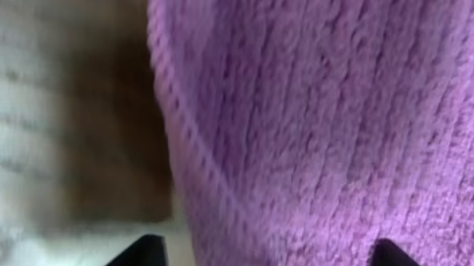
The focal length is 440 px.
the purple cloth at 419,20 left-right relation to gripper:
right
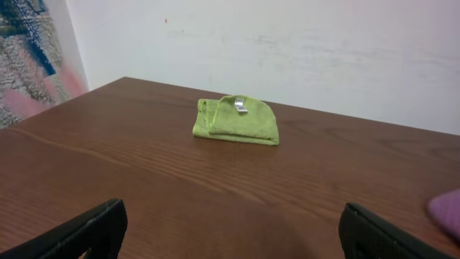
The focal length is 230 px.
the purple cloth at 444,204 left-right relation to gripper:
right
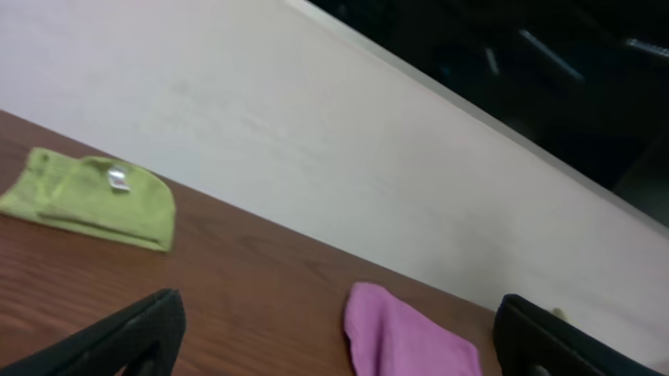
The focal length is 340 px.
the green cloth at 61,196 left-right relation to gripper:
left
